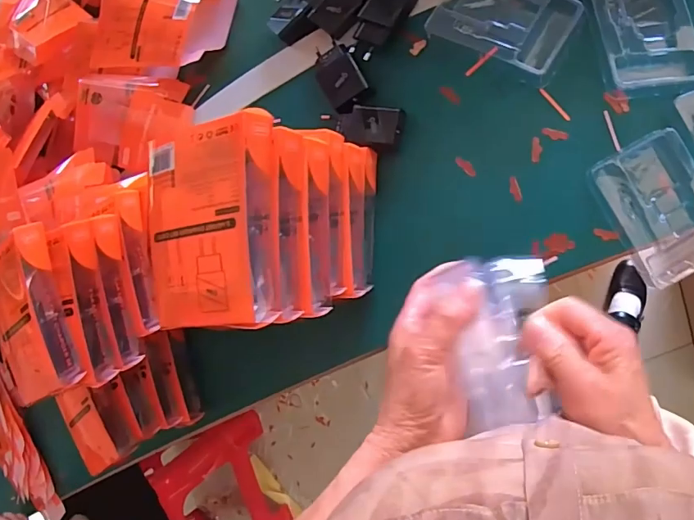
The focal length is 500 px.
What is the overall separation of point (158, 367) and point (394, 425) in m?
0.359

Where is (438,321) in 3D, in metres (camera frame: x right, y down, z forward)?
(0.057, 0.038, 0.305)

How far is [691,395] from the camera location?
1.035 meters

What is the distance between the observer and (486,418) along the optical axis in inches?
12.80

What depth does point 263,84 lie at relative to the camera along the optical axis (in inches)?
20.51

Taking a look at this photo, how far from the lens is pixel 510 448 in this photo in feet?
0.668

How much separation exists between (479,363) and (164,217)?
241 mm

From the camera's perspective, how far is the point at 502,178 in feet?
1.442

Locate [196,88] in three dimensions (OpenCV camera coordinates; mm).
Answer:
(-198, -212, 579)

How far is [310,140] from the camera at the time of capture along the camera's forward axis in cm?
36.9

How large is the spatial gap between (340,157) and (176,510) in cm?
107.8

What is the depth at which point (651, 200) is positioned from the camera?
37.9 cm

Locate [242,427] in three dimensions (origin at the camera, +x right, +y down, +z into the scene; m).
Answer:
(-0.352, 0.493, 1.499)

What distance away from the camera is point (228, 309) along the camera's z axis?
309mm

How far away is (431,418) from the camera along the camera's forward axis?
304 millimetres

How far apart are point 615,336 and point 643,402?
4.3cm
